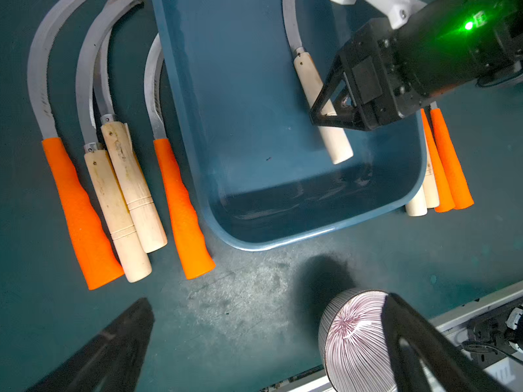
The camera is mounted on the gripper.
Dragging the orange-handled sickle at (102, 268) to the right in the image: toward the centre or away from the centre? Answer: toward the centre
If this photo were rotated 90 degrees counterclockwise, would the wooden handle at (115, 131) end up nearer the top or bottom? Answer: bottom
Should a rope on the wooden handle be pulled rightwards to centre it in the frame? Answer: yes
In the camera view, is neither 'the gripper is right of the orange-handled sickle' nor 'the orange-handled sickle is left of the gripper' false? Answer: yes
